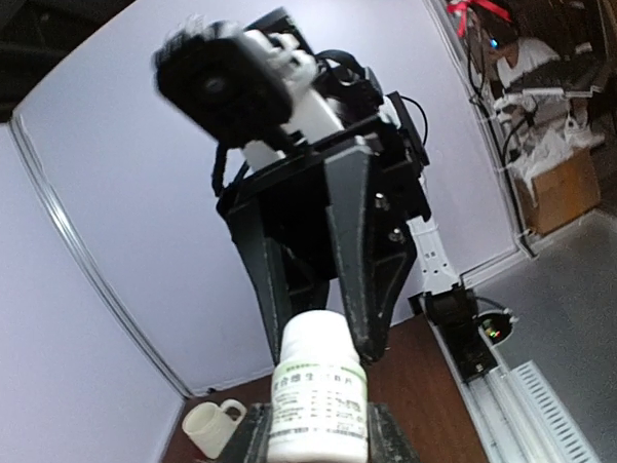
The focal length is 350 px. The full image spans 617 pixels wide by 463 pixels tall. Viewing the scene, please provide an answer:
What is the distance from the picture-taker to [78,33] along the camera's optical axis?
97.42 inches

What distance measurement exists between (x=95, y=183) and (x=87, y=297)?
0.299 meters

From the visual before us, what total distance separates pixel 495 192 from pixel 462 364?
1.322 feet

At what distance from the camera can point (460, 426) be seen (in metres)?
0.434

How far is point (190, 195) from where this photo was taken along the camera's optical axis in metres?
0.748

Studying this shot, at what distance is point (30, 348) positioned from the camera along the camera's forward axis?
544 millimetres

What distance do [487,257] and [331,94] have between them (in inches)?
26.62

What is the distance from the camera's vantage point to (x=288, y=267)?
0.536 feet

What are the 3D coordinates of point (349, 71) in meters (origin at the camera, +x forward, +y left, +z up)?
(0.268, -0.034, 0.135)

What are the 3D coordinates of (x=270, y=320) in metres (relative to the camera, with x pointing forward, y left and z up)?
(0.124, 0.014, -0.033)

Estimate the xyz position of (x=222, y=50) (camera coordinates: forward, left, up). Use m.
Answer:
(0.102, 0.029, 0.060)

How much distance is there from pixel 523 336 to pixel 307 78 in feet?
1.946

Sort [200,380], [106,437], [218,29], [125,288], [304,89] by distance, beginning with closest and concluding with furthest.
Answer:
[218,29], [304,89], [106,437], [125,288], [200,380]

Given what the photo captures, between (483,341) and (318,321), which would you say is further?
(483,341)

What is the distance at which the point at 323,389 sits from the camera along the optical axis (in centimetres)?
8.2

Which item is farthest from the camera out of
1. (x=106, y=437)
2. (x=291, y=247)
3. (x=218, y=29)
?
(x=106, y=437)

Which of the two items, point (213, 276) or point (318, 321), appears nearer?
point (318, 321)

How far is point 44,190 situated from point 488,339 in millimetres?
1102

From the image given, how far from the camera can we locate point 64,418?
531 mm

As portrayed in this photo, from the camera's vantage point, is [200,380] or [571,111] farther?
[200,380]

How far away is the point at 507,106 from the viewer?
0.618 meters

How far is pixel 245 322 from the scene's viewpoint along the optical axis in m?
0.842
